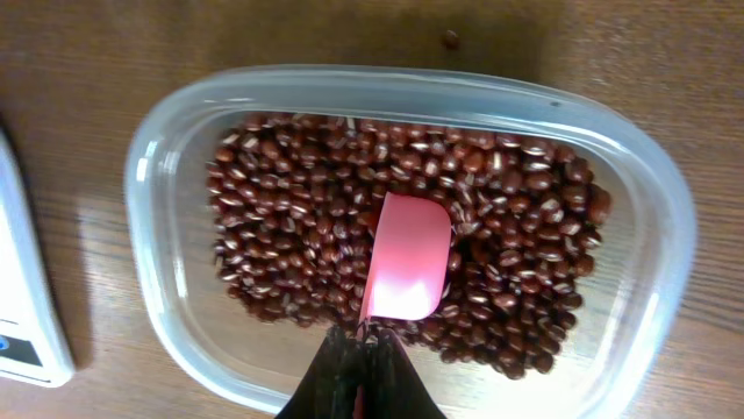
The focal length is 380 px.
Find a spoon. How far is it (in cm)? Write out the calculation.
Position in the image: (407, 274)
Edges: (399, 319), (421, 198)
Size in pixels = sqrt((421 - 399)^2 + (319 - 198)^2) = 123 px
Actual size: about 4.2 cm
Depth = focal length * actual size / size in pixels = 380 * 4.2 / 123 = 13.0 cm
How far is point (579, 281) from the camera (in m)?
0.18
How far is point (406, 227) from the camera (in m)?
0.13
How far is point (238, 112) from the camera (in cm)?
12.0
